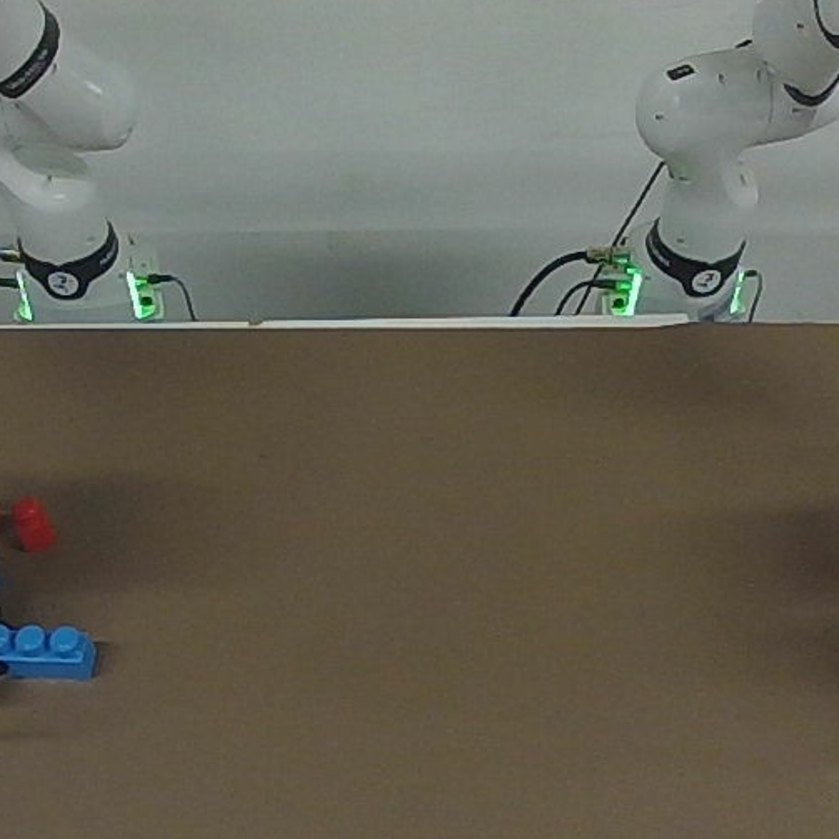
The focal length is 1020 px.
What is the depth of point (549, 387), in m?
1.196
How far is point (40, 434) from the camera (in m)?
1.137
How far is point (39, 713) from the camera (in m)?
0.944
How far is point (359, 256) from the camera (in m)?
1.954
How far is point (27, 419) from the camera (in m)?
1.151
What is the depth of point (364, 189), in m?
1.837
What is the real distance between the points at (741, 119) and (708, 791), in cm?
72.1
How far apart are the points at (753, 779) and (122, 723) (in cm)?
57.5
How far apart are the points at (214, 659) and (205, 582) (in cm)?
8.8
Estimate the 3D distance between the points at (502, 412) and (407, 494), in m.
0.161
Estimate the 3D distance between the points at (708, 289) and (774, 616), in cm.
50.3
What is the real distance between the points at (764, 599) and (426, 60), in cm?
107.4
